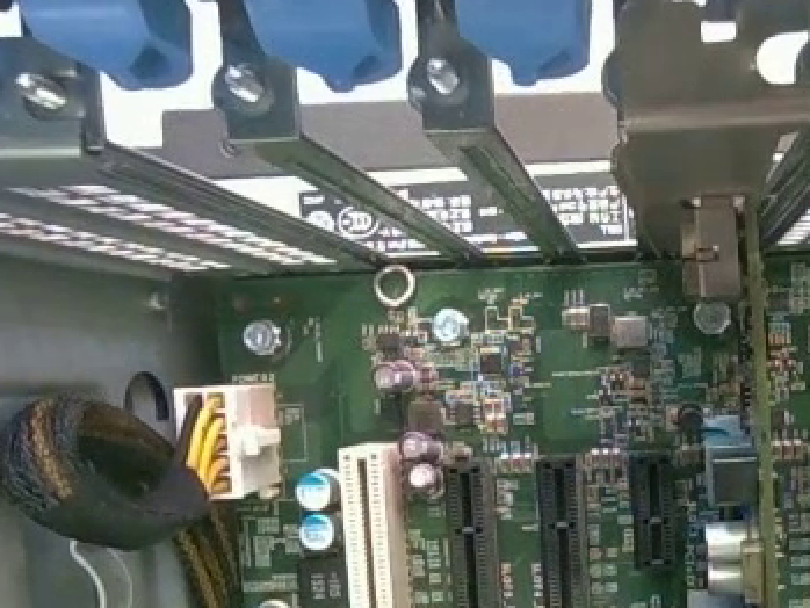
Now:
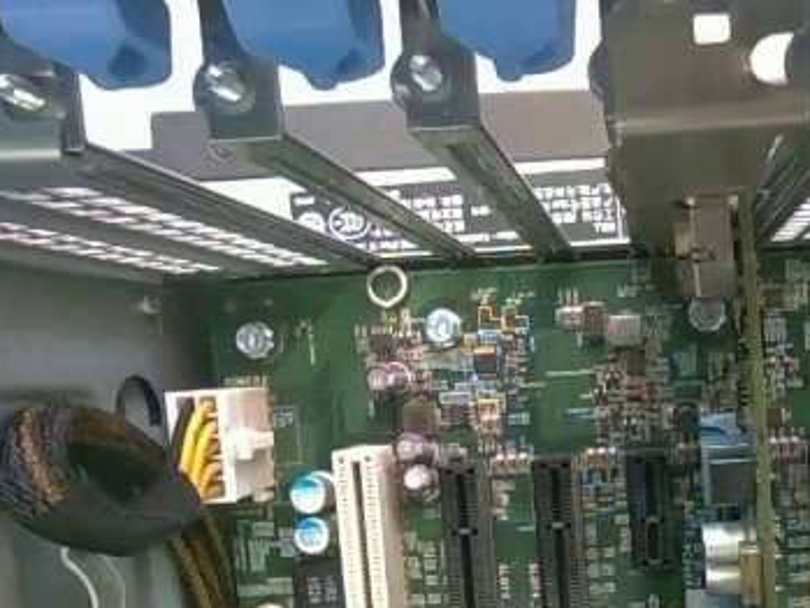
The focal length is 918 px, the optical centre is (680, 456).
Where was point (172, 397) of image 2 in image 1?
[181, 393]
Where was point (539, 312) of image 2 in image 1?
[545, 312]
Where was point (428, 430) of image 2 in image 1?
[433, 429]
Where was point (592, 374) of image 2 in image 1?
[597, 375]
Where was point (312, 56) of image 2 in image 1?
[331, 59]
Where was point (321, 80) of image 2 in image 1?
[339, 82]
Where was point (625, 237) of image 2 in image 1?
[632, 239]
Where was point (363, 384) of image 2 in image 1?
[369, 382]
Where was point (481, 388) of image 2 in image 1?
[487, 388]
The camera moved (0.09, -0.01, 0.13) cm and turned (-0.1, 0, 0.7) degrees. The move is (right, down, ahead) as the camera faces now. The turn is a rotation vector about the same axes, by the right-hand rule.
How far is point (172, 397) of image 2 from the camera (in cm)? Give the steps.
Match in image 1: (181, 393)
Lens distortion: small
Without the rotation = (181, 393) rotated by (0.1, 0, -0.7) degrees = (180, 397)
Parallax in x = 180 - 172 = 8 px, too small to triangulate
Depth by eye ≈ 17.9 cm
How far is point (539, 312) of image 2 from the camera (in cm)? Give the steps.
Match in image 1: (545, 312)
Lens distortion: small
Without the rotation = (545, 312) rotated by (0.1, 0, -0.7) degrees = (543, 312)
Parallax in x = 543 - 539 = 4 px, too small to triangulate
Depth by eye ≈ 20.2 cm
